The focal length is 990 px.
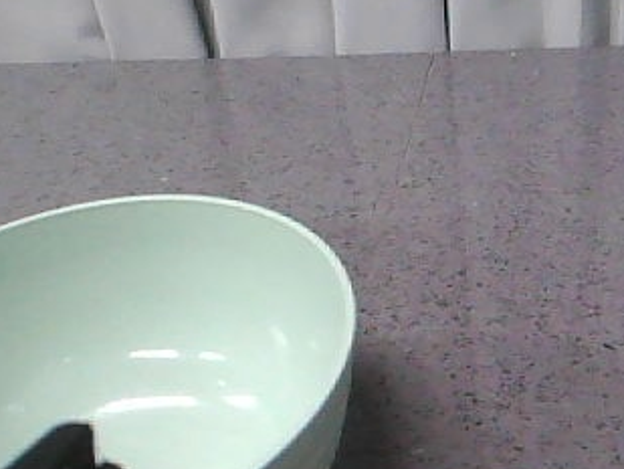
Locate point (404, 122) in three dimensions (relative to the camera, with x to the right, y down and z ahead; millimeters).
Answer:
(64, -78, 684)

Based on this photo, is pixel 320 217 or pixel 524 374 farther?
pixel 320 217

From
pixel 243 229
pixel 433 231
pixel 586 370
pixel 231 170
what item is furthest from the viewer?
pixel 231 170

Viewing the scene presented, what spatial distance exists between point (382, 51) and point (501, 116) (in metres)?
0.154

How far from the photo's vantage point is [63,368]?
44.5 centimetres

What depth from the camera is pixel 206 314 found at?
1.457 feet

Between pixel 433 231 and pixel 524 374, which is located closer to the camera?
pixel 524 374

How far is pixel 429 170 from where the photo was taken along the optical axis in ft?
2.044

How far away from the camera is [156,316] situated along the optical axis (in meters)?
0.449

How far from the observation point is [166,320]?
1.474 feet

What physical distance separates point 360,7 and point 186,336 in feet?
1.330

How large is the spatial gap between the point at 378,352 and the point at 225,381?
0.080 m

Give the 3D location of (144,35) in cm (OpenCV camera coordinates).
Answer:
(-13.7, -16.4, 82.5)

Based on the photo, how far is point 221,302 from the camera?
0.439 meters

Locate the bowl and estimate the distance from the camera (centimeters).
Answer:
(97, 399), 44.5 centimeters

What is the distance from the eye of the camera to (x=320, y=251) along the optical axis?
38.3 cm

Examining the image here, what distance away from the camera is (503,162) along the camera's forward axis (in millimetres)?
618
